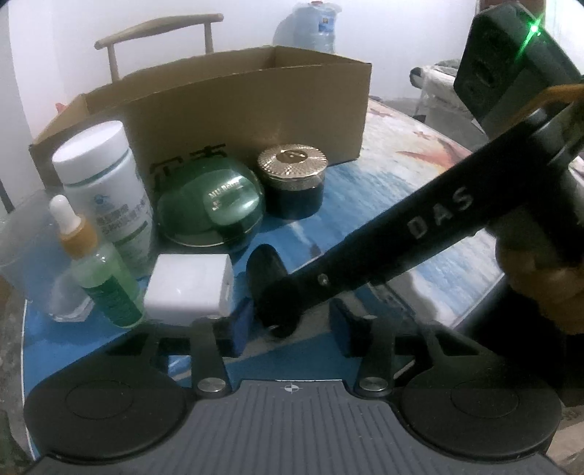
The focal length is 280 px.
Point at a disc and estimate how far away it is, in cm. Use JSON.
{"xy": [265, 272], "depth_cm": 15.5}
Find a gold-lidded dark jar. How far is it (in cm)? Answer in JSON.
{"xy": [293, 179], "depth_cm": 20.6}
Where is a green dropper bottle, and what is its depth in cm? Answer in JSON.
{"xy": [106, 278], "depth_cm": 12.9}
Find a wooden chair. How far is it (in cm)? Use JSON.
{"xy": [156, 30], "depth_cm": 66.3}
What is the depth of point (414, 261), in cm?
9.5
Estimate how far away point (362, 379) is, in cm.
6.4
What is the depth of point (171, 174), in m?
0.187
